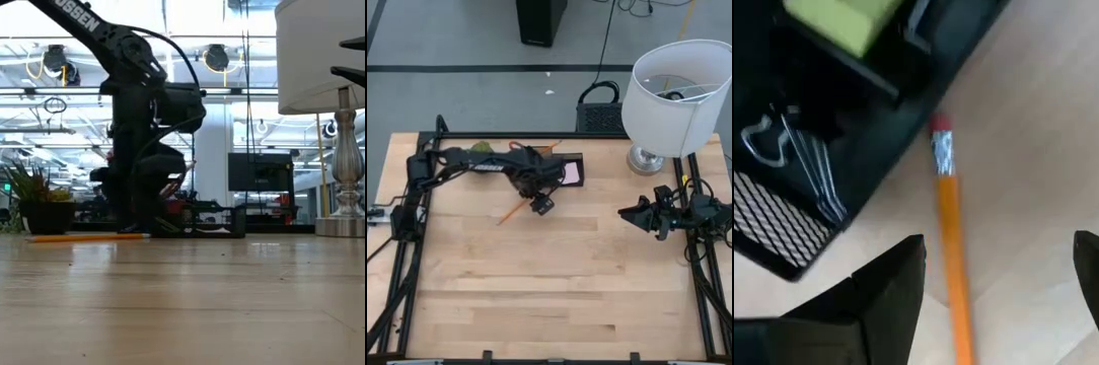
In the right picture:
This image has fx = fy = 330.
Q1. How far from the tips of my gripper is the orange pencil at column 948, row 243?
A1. 20 mm

